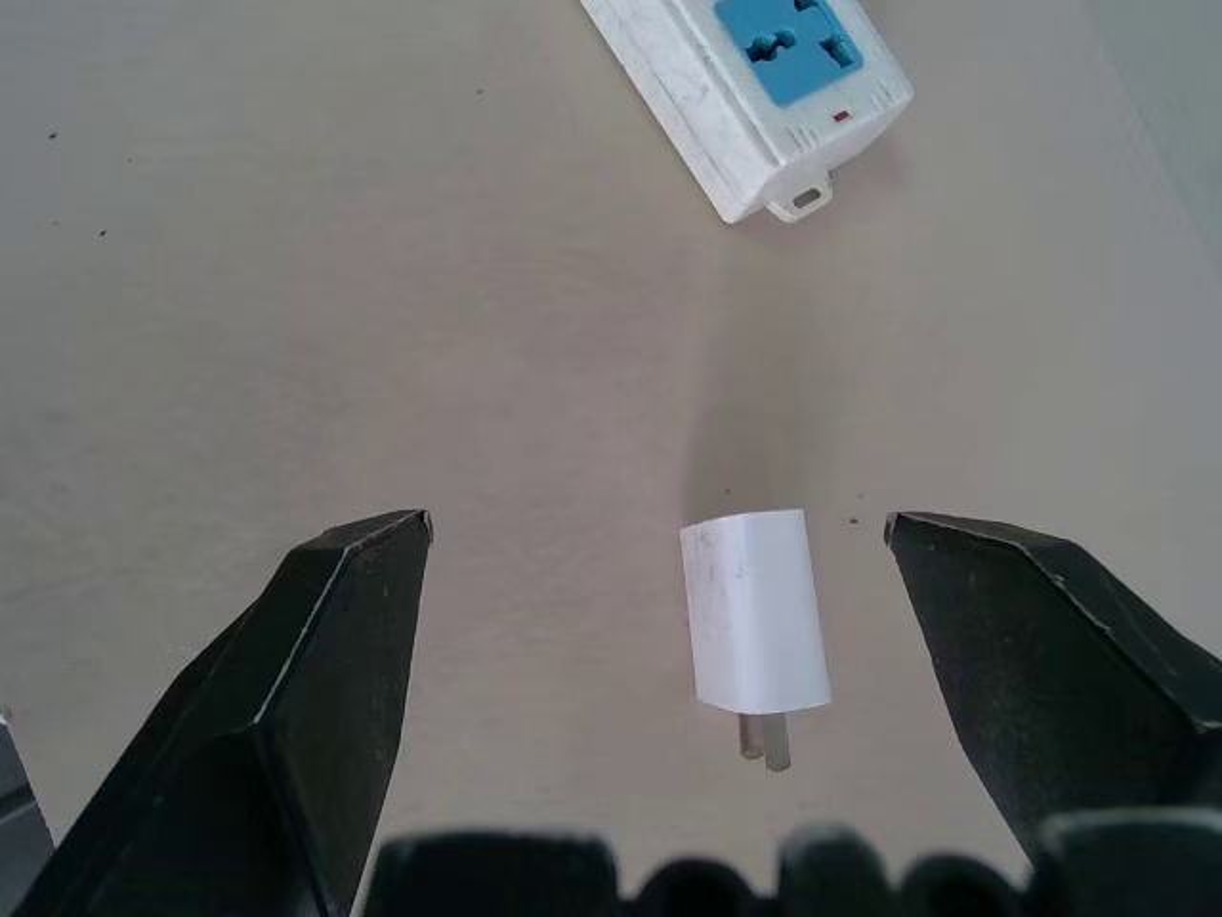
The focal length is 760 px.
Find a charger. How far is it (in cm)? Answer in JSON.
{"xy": [757, 610], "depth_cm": 18.9}
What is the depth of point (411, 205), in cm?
21.9
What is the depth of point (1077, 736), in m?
0.067
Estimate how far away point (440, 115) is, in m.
0.226
